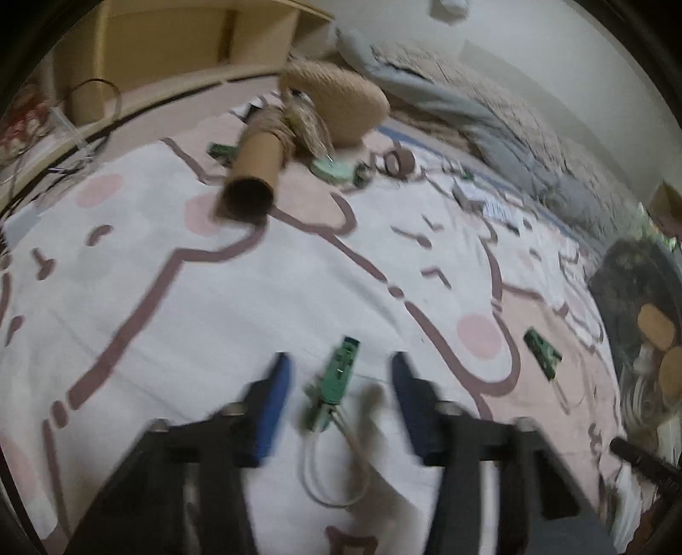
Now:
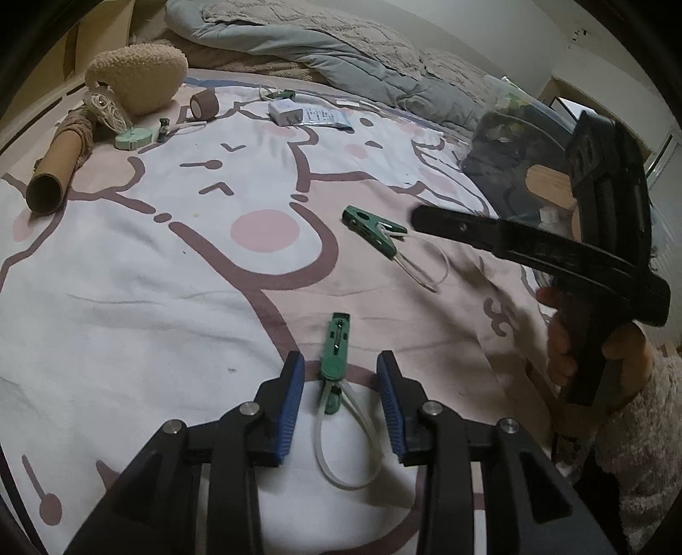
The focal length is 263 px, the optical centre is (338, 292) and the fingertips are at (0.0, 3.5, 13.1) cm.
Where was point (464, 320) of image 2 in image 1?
[578, 438]
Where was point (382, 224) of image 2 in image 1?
[549, 350]
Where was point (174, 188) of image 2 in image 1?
[395, 256]
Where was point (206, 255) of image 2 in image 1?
[442, 349]
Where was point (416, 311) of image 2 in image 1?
[557, 426]
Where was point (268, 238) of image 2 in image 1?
[483, 346]
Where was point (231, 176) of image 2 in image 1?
[443, 263]
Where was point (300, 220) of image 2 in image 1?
[499, 331]
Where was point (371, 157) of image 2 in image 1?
[535, 269]
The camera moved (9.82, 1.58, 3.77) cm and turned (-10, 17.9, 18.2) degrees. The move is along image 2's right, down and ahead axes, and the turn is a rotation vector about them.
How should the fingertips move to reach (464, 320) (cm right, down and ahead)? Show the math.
Match in image 1: (578, 438)
Lens distortion: too large to triangulate
Depth by eye ≈ 17.3 cm
Right of the camera ≈ 9.1 cm
Down from the camera ≈ 2.0 cm
From the fingertips = (right, down, depth) − fingertips = (9.1, 2.0, 17.3) − (0.0, 3.5, 13.1) = (9.1, -1.5, 4.2) cm
Is that point where the fingertips would close? no
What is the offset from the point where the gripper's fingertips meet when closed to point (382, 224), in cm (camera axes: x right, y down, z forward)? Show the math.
Match in image 1: (549, 350)
Lens distortion: too large to triangulate
Depth by eye ≈ 19.6 cm
Right of the camera ≈ 3.3 cm
Down from the camera ≈ -5.3 cm
From the fingertips = (right, down, depth) − fingertips = (3.3, -5.3, 19.6) − (0.0, 3.5, 13.1) = (3.3, -8.8, 6.5) cm
Is that point where the fingertips would close? no
